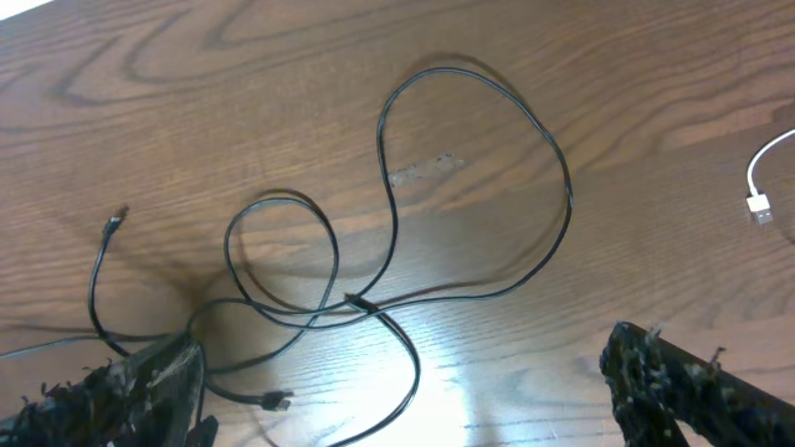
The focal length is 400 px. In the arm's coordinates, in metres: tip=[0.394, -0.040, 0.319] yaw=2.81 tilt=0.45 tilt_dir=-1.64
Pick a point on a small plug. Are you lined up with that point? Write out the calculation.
Small plug: pixel (758, 200)
Going straight down, the gripper lands at: (434, 258)
Error right in the image ≈ 0.306 m
Error up in the image ≈ 0.059 m
Image right, in the arm's axes = (cos(yaw), sin(yaw)) = (cos(2.81), sin(2.81)) = (-0.946, 0.326)
Image up, in the arm's axes = (-sin(yaw), cos(yaw)) = (-0.326, -0.946)
Move = error right × image right + error up × image up = 0.306 × (-0.946, 0.326) + 0.059 × (-0.326, -0.946) = (-0.309, 0.044) m
Target = tip + move = (0.394, -0.040) + (-0.309, 0.044) = (0.085, 0.004) m
Distance to move = √((-0.309)² + 0.044²) = 0.312 m
Lined up (within 0.02 m)? 0.312 ≥ 0.02, so no
